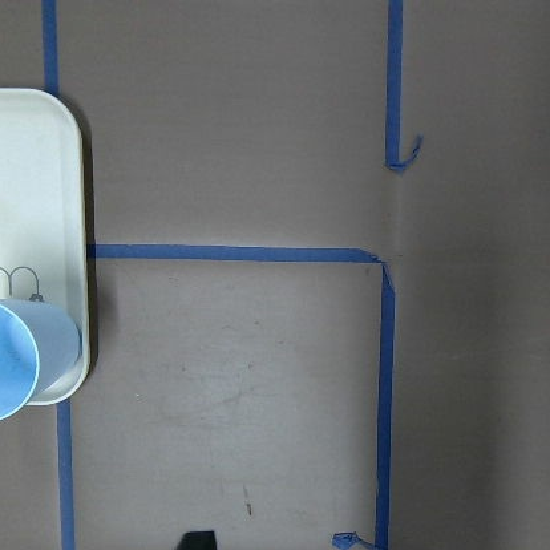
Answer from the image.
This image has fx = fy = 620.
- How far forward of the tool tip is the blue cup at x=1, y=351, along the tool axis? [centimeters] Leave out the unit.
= 28.2
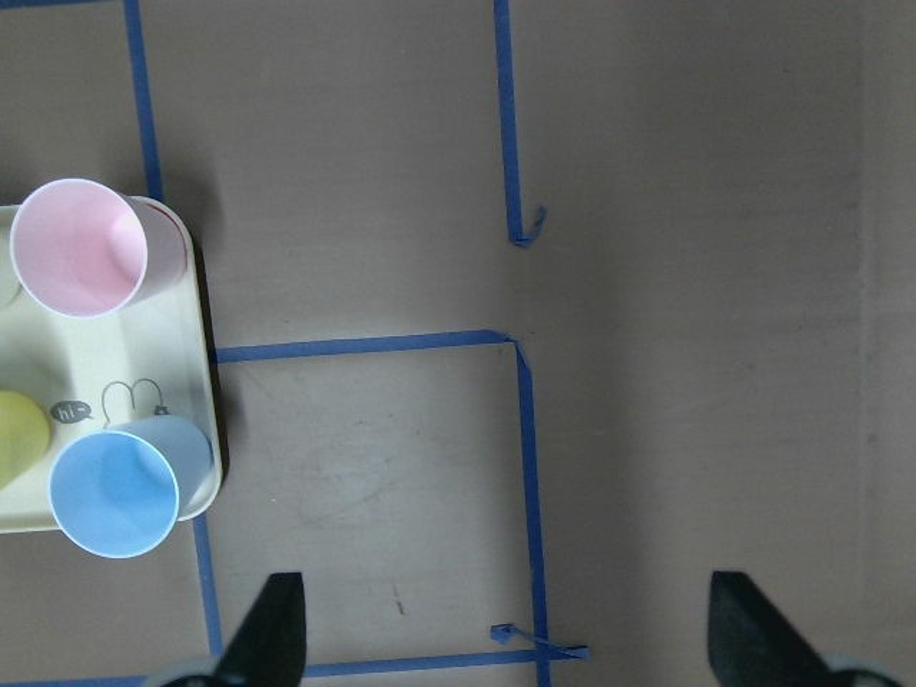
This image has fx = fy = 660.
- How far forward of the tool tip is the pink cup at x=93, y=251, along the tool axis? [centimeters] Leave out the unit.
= 28.5
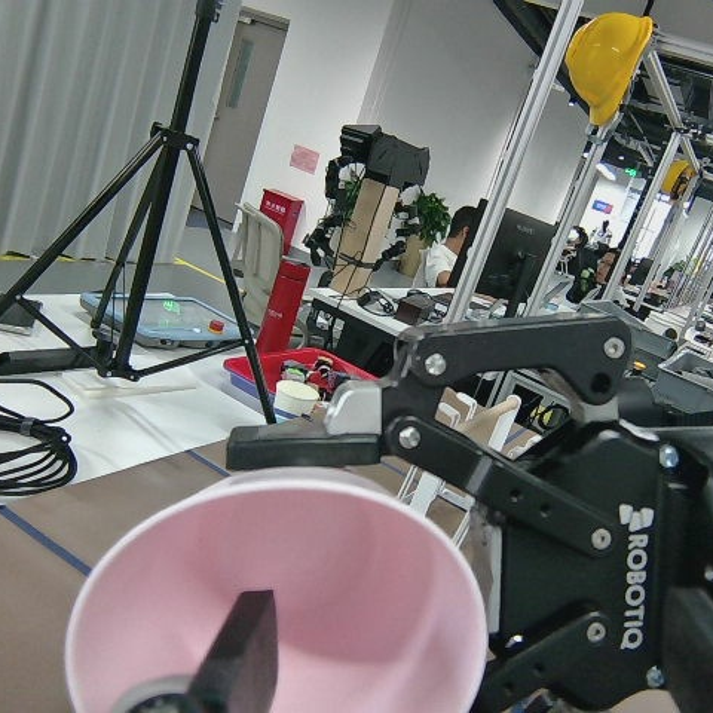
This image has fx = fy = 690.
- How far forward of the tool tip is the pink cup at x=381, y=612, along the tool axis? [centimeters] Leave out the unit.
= 1.5
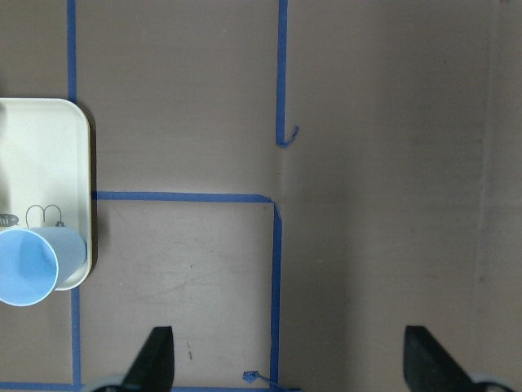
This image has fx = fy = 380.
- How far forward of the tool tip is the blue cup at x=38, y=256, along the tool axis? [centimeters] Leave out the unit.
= 27.2
